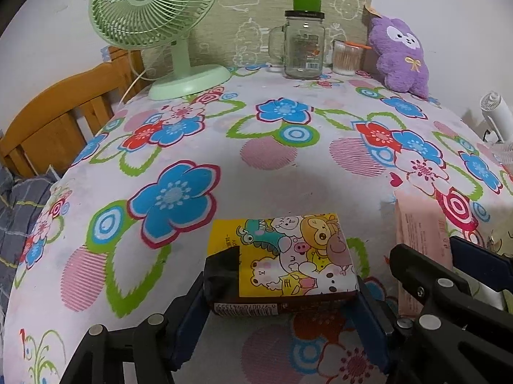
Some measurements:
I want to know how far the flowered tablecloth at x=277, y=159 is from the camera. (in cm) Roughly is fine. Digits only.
20
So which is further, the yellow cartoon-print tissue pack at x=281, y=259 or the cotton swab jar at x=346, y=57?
cotton swab jar
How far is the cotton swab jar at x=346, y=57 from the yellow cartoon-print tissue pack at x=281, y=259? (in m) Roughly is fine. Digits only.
0.47
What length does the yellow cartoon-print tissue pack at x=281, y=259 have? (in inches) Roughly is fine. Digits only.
3
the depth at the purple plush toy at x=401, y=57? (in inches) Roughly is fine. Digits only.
13
